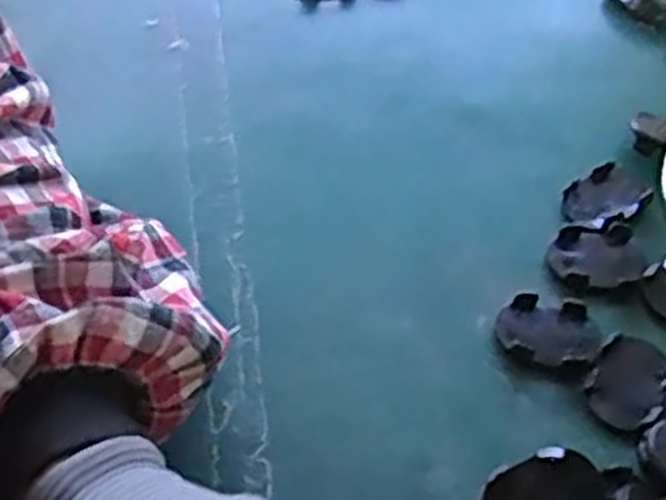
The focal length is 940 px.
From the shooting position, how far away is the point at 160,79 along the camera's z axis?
1.554ft

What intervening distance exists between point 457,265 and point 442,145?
73mm

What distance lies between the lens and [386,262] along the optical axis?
1.360 feet

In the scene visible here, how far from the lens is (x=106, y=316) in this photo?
287 mm

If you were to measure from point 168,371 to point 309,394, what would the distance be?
0.258 feet

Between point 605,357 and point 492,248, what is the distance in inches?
2.73

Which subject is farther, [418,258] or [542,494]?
[418,258]

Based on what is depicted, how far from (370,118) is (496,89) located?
0.239 ft

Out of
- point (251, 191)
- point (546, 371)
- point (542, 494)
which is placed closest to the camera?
point (542, 494)

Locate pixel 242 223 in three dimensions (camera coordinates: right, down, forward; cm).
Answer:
(-4.0, -1.2, 41.6)

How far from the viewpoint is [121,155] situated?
1.451ft

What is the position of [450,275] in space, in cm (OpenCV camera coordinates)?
(5.1, 1.1, 41.1)

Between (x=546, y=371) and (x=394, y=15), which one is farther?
(x=394, y=15)

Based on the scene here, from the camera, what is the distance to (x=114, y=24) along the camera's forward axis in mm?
499

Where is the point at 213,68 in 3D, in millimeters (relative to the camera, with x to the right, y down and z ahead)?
(-61, -93, 483)

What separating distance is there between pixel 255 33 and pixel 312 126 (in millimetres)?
79

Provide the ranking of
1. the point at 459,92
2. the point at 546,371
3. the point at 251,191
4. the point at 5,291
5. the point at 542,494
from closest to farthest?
1. the point at 5,291
2. the point at 542,494
3. the point at 546,371
4. the point at 251,191
5. the point at 459,92

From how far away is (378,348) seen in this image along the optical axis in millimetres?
389

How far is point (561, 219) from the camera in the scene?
433 millimetres

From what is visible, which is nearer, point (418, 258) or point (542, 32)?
point (418, 258)

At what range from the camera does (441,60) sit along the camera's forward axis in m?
0.503

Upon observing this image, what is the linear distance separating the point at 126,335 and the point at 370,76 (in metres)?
0.243

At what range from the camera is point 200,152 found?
44.5 cm
